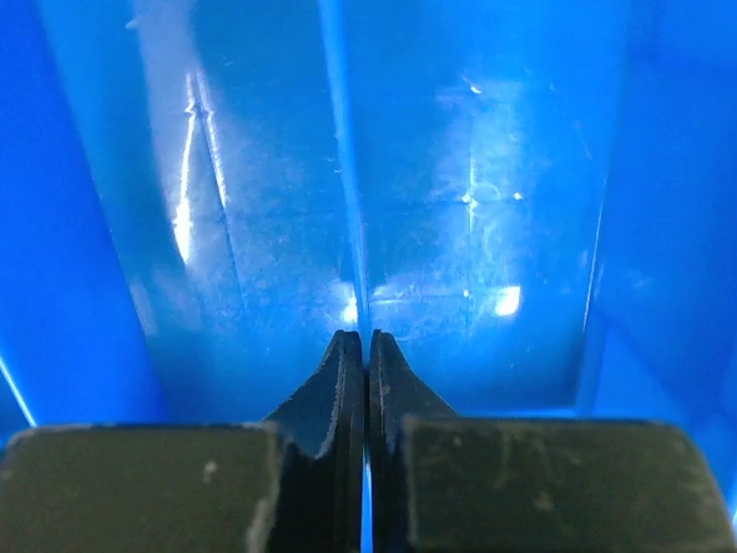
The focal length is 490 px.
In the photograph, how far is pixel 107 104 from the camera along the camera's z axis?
0.470 ft

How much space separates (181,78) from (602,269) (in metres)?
0.146

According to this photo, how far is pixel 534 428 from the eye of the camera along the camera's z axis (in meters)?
0.034

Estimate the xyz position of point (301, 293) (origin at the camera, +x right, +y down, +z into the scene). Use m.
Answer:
(-0.023, 0.006, 0.172)

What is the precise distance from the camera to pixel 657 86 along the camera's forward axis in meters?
0.133

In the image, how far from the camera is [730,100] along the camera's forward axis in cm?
11.3

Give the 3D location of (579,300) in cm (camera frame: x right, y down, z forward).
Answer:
(7.6, 0.8, 17.4)

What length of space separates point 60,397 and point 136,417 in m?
0.039

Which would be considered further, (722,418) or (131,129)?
(131,129)

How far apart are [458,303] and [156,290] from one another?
0.347 ft

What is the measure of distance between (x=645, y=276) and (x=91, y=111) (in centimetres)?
17.2

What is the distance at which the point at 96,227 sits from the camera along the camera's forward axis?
15.4 cm

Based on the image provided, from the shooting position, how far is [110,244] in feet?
0.527

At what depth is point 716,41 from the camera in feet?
0.376

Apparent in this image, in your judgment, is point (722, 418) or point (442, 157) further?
point (442, 157)

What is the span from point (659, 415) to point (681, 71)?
0.317ft

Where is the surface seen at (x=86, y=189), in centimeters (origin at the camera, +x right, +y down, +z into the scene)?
(-8.6, -2.7, 15.0)

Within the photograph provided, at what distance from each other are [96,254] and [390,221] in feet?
0.307

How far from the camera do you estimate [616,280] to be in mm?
159

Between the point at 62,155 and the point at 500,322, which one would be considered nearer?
the point at 62,155

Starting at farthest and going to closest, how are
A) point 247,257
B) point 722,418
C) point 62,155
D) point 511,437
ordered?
point 247,257 > point 62,155 > point 722,418 > point 511,437

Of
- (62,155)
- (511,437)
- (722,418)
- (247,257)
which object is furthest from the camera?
(247,257)

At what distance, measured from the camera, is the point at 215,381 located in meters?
0.187
